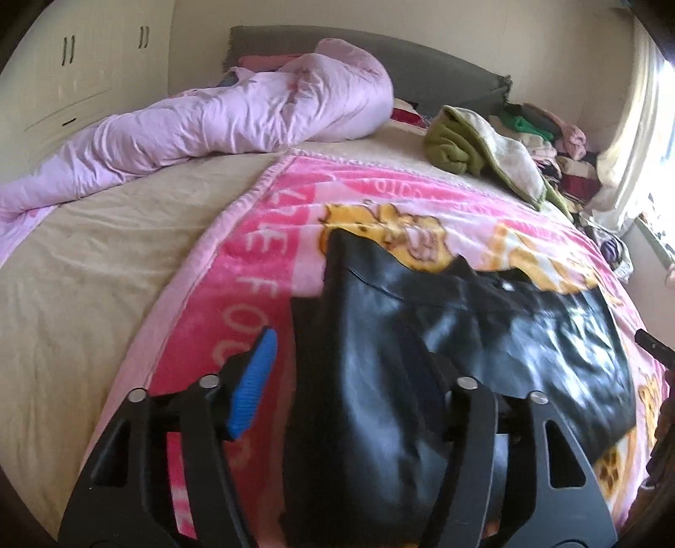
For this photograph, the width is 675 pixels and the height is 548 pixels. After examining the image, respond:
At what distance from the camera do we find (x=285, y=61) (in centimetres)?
126.8

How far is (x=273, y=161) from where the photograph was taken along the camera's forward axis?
0.550 m

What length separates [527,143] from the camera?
1.152 metres

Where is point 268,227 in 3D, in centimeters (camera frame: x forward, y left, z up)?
(32.2, 8.7, 5.3)

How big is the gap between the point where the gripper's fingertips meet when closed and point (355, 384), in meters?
0.036

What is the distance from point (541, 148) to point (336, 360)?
5.857 feet

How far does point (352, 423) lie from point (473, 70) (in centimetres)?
214.5

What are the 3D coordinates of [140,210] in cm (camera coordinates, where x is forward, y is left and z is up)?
(35.7, 34.8, 10.4)

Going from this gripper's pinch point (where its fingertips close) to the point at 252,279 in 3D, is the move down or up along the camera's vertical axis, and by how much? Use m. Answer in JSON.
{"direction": "up", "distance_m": 0.024}

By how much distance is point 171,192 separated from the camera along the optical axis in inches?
16.34

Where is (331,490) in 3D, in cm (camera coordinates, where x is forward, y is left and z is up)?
(10.2, 0.3, -11.9)

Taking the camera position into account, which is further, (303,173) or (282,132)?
(282,132)

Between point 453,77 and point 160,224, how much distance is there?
1952 millimetres

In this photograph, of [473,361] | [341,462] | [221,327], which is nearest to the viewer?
[341,462]

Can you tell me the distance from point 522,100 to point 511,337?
2403mm

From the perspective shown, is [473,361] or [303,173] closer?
[473,361]

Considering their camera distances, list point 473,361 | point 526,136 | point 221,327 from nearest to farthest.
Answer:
1. point 473,361
2. point 221,327
3. point 526,136

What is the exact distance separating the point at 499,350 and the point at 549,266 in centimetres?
36.0

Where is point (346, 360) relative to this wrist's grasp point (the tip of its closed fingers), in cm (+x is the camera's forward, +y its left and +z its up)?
(1.6, -0.6, -1.9)

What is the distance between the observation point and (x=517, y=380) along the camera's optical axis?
0.535 ft

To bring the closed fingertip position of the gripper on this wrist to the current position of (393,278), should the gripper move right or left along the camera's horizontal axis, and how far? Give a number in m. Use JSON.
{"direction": "right", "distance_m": 0.046}

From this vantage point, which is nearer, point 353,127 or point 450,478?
point 450,478

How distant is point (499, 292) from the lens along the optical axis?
240 millimetres

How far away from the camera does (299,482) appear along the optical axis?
0.112m

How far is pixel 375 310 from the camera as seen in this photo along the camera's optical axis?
180 mm

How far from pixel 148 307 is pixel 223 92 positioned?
0.555 metres

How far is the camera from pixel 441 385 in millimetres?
71
